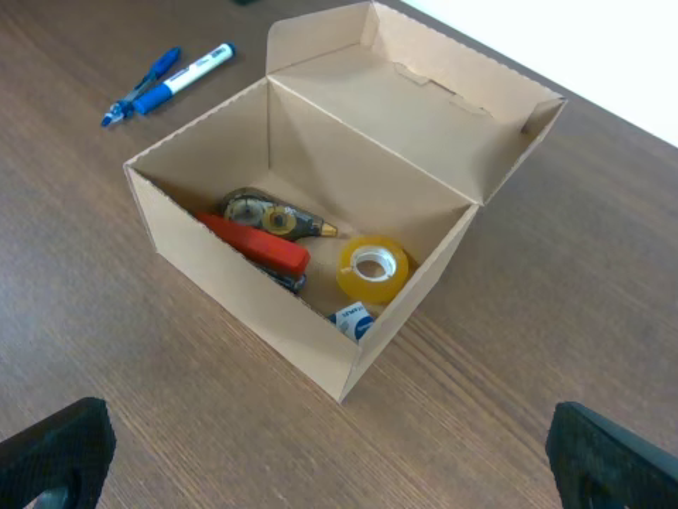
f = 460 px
From the camera's view, the space between the yellow tape roll at pixel (372, 287) and the blue-capped marker at pixel (205, 64) lies on which side of the yellow tape roll at pixel (372, 287), left or right?
Answer: left
If the picture were rotated 90 degrees clockwise, would the yellow tape roll at pixel (372, 287) appear above or below the blue-capped marker at pixel (205, 64)?
Answer: below
Ranking the objects by how close they appear to the image's bottom edge, closest first, does the yellow tape roll at pixel (372, 287) rank above the blue-capped marker at pixel (205, 64)?
Answer: yes
Suppose you tipped the photo onto its side so its top edge faced right. Which of the blue-capped marker at pixel (205, 64) or the yellow tape roll at pixel (372, 287) would sit nearer the right edge?
Answer: the blue-capped marker
